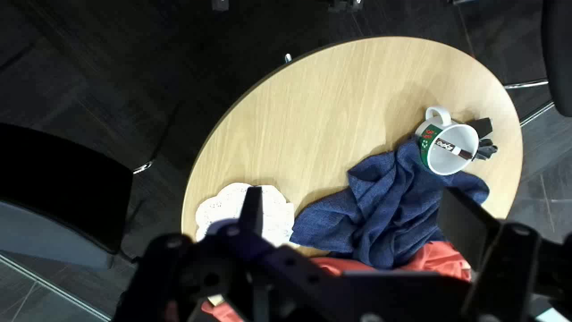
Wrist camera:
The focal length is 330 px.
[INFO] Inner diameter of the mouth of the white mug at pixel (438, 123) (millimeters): 108
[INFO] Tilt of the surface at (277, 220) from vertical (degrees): 77
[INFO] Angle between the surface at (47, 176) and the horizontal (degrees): 88
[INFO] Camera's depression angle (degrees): 60
